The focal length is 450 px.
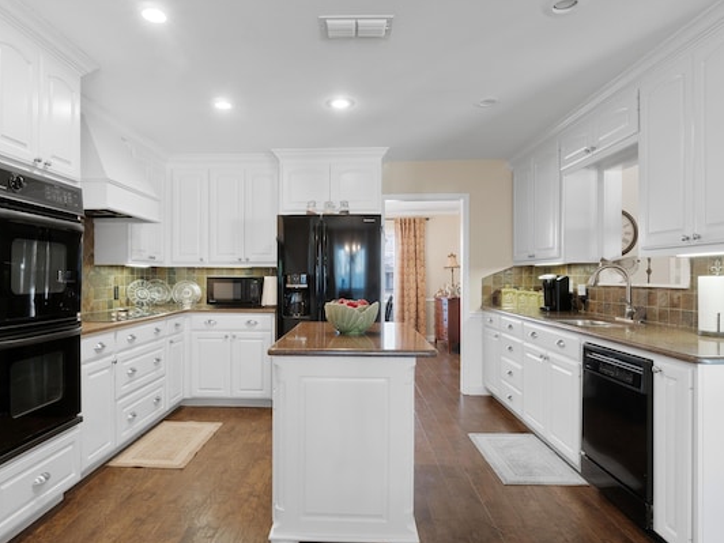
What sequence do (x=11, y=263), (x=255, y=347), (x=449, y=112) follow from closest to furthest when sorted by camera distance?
(x=11, y=263), (x=449, y=112), (x=255, y=347)

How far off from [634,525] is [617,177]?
2.44 metres

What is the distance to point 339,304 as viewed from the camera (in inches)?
93.1

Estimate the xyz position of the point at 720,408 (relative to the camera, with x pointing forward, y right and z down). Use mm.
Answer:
(1923, 1446, 554)

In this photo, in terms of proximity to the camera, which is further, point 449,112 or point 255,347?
point 255,347

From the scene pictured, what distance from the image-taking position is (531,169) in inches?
175

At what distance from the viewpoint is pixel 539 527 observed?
7.67 ft

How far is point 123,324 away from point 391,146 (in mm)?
2755

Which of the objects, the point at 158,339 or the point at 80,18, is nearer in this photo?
the point at 80,18

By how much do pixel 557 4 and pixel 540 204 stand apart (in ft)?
7.73

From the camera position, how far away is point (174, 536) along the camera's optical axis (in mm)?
2154

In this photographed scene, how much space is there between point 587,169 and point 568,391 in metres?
1.72

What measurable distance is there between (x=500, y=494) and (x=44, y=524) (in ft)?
8.00

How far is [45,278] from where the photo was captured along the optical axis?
215 cm

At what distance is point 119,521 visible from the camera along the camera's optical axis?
228 centimetres

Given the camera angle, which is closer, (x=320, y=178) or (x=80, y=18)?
(x=80, y=18)

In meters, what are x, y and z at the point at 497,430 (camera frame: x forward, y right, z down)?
(3.75, 1.09, 1.28)

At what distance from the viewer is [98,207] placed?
9.96 ft

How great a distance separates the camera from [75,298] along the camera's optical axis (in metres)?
2.40

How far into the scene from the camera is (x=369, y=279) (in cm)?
422

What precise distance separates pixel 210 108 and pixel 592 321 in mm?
3156

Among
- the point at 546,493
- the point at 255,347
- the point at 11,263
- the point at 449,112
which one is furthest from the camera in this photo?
the point at 255,347

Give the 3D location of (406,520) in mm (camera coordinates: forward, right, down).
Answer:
(2001, 189, 1081)
